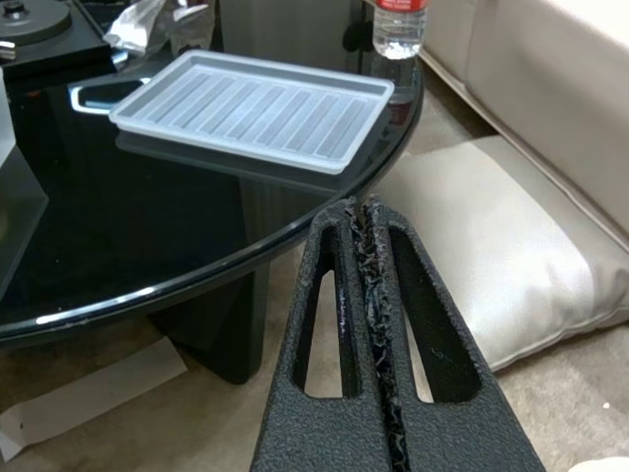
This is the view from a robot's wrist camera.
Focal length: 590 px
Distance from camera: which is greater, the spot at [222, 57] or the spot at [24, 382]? The spot at [24, 382]
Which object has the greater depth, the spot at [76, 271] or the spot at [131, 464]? The spot at [131, 464]
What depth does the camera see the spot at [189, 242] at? 0.488 meters
